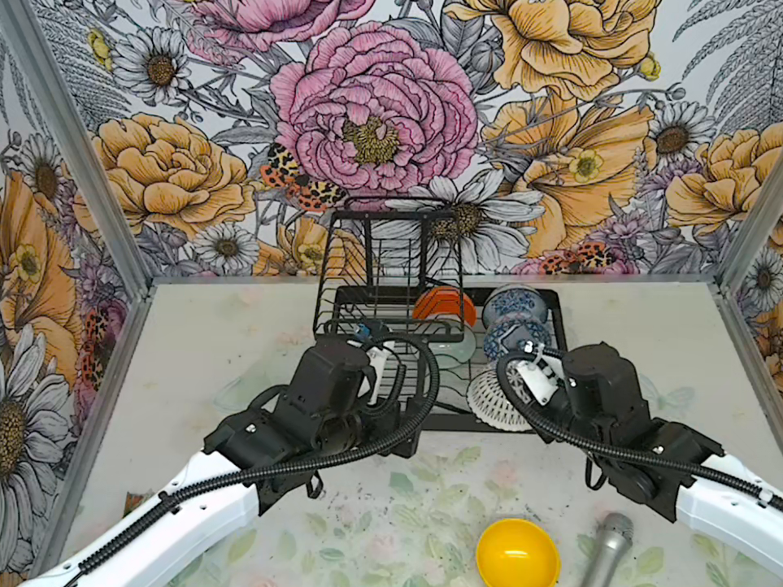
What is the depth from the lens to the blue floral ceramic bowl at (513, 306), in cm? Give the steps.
Edge pixels: (482, 311), (544, 302)
Real size ~ 11.4 cm
Size in pixels = sqrt((544 - 482)**2 + (311 - 302)**2) = 63 px
Focal length ~ 620 px
Distance = focal length * real size / size in pixels = 620 * 11.4 / 63 = 112.2 cm
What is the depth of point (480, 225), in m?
1.18
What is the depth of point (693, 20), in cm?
90.2
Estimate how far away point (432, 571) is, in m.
0.88
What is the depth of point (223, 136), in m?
1.04
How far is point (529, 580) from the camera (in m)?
0.86
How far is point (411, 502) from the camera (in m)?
0.94
